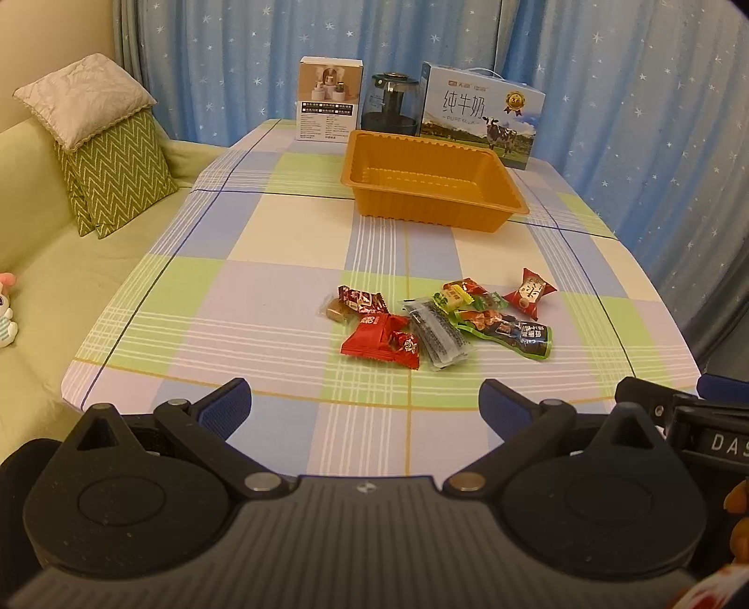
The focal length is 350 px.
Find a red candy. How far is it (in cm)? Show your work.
Pixel: (378, 337)
Endpoints: (354, 331), (417, 344)
Span in the image = sqrt((417 - 354)^2 + (344 - 331)^2) = 64 px
Actual span: about 6.0 cm
Distance from the camera = focal length * actual span / span in the image = 350 * 6.0 / 64 = 32.8 cm
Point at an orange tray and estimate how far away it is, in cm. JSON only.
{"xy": [399, 176], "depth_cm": 60.8}
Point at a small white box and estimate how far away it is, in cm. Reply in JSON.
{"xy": [328, 92], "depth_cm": 65.1}
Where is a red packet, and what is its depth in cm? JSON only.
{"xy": [526, 297], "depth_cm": 37.9}
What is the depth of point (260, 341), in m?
0.328
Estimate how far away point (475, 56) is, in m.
0.712
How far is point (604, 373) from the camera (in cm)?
33.2
